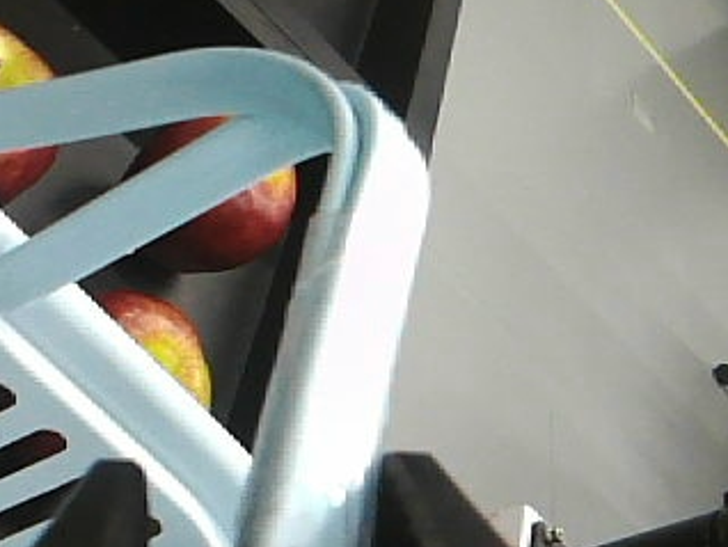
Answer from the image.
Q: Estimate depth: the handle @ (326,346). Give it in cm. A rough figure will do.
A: Close to 11 centimetres.
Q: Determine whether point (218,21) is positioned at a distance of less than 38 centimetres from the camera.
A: Nope.
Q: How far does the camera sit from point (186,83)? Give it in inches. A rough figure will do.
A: Maybe 7 inches.
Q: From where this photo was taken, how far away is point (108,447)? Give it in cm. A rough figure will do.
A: Approximately 25 centimetres.
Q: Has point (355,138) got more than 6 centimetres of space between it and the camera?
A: Yep.
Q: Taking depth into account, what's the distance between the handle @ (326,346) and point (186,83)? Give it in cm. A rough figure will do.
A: The distance is about 7 centimetres.
